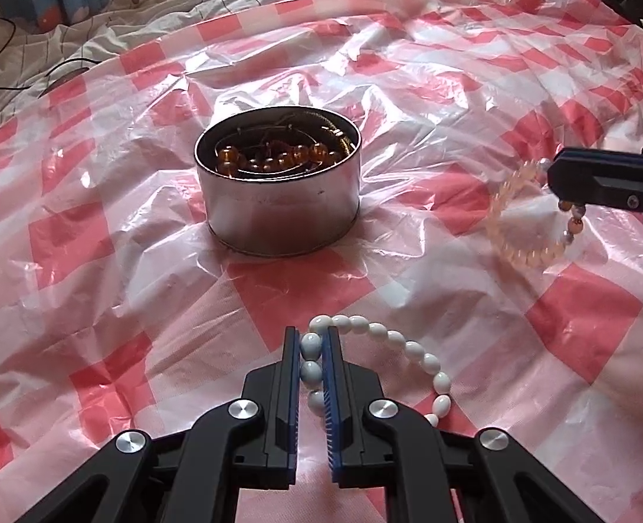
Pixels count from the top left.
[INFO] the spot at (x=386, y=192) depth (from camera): 9 in.
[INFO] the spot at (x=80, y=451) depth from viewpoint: 5 in.
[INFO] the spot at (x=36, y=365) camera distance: 6 in.
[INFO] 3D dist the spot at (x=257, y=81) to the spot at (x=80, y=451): 13 in.
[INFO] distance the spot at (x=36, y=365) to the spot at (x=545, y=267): 11 in.
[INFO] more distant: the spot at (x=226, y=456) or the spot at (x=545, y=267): The spot at (x=545, y=267).
